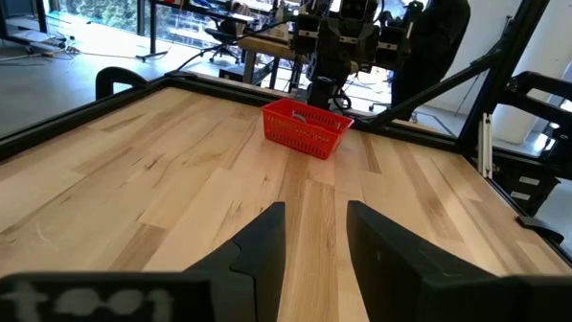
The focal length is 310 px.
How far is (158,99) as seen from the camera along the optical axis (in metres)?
0.652

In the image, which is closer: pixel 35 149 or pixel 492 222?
pixel 35 149

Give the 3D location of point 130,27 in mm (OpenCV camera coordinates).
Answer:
(-2105, -1814, 4221)

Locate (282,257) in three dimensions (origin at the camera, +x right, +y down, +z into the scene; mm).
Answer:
(-1, 27, 87)

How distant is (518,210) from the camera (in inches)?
20.46

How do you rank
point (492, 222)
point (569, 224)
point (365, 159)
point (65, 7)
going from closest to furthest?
1. point (492, 222)
2. point (365, 159)
3. point (569, 224)
4. point (65, 7)

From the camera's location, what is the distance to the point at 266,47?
1.830m

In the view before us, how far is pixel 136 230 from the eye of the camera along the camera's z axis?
311 millimetres

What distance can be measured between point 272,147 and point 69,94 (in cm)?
285.3

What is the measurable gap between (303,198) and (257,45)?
5.299ft

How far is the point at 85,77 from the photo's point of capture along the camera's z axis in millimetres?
3119

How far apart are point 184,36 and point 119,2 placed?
3.125ft

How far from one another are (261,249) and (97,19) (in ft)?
17.174

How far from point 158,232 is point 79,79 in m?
3.440

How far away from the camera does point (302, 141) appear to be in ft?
1.793

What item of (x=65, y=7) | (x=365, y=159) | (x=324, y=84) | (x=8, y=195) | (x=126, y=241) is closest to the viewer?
(x=126, y=241)

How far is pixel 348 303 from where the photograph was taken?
28.1 cm

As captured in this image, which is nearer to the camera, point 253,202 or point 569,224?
point 253,202

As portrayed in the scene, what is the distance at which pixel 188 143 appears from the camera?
0.500m

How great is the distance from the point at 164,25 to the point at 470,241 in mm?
4526

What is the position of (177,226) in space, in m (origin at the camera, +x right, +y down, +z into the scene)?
(-0.113, 0.069, 0.326)

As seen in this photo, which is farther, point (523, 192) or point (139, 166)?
point (523, 192)

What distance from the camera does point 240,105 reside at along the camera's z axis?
0.720m
